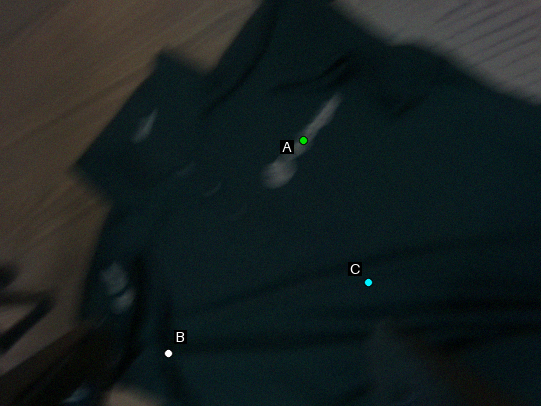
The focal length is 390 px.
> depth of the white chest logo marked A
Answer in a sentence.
I'd estimate 0.369 metres.
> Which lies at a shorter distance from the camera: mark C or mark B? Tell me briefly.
Looks like mark C.
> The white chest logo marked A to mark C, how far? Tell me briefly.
Around 0.139 metres.
